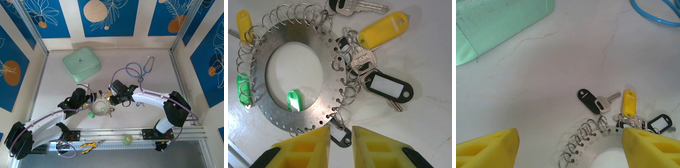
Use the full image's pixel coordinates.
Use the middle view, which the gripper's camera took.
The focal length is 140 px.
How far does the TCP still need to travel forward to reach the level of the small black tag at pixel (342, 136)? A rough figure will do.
2 inches.
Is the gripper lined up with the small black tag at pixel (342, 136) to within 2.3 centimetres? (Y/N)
N.
